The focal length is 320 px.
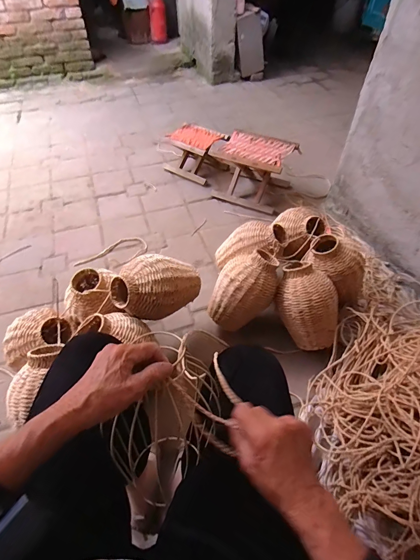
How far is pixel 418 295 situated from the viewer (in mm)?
1169

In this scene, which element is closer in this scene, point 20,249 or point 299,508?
point 299,508

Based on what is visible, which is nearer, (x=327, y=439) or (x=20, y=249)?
(x=327, y=439)

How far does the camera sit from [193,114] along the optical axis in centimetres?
232.7

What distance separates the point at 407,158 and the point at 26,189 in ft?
5.58

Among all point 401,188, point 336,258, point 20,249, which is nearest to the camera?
point 336,258

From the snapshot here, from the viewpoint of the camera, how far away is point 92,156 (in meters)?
1.81

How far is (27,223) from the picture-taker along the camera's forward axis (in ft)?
4.72

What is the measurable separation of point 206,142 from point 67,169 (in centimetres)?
79.0

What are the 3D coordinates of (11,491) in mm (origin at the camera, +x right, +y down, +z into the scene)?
(-173, 184, 274)

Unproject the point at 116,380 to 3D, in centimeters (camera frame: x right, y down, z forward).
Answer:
(-9.9, 10.6, 33.4)

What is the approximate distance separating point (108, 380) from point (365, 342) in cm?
83.7

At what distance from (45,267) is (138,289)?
682mm

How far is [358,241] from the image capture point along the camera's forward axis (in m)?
1.38

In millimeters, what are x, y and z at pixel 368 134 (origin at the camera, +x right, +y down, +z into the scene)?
(601, -550, 1190)

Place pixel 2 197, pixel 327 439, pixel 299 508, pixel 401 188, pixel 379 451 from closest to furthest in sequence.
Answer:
pixel 299 508
pixel 379 451
pixel 327 439
pixel 401 188
pixel 2 197

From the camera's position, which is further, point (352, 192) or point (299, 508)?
point (352, 192)

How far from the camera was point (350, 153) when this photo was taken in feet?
4.26

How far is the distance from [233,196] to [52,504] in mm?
1364

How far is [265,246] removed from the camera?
3.302 feet

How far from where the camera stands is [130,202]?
1.57 meters

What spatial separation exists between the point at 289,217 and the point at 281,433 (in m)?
0.88

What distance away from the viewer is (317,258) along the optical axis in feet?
3.25
